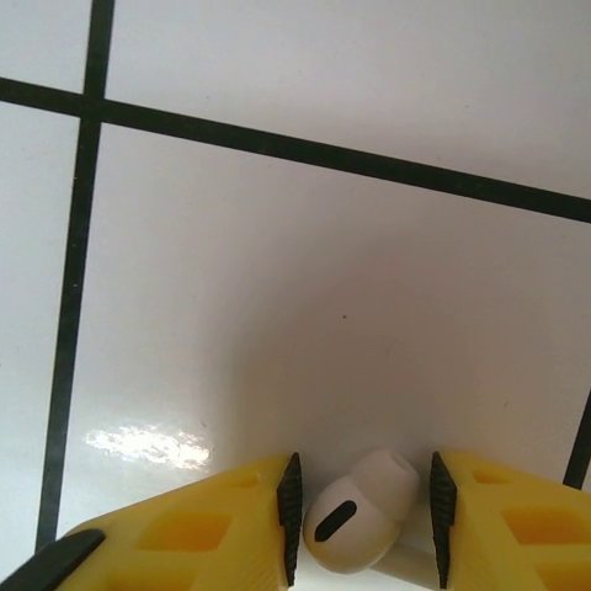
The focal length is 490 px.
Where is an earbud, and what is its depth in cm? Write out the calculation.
Location: (357, 516)
Edges: (316, 559), (410, 465)
Size in pixels = sqrt((410 - 316)**2 + (559 - 465)**2) = 133 px
Physical size ~ 2.3 cm
Distance = focal length * physical size / size in pixels = 490 * 2.3 / 133 = 8.5 cm
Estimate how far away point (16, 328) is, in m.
0.091
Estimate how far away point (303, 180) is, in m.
0.085
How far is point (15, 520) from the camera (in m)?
0.097
